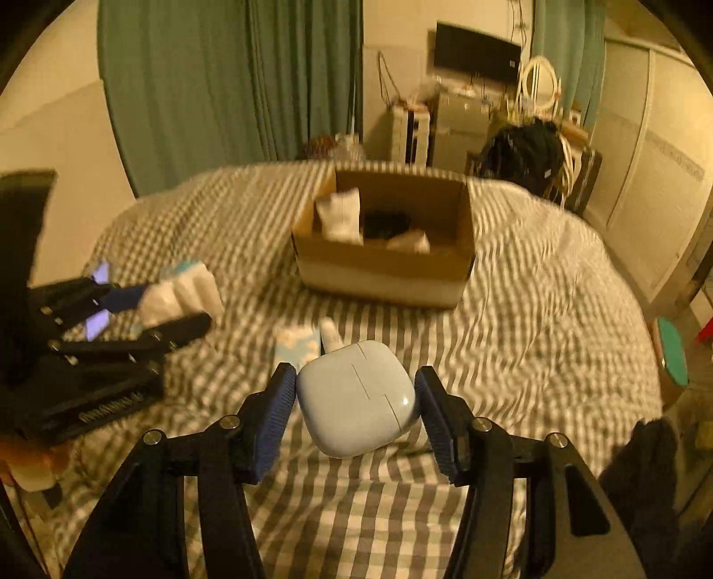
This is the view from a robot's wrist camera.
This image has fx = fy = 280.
Q1. depth of the point at (x=224, y=209)
Use inches.
A1. roughly 21.1 inches

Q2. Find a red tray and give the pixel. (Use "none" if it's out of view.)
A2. none

Q3. At which pixel can you see a pale blue earbud case, and how far away, in inches? (Use "none" if it's out of view.)
A3. (x=356, y=403), 4.0 inches

Q4. Find the real distance, not the image one, between the point at (x=223, y=351) and the tissue pack near (x=296, y=345). Use inches. (Use "none" if it's out of view.)
A4. roughly 4.2 inches

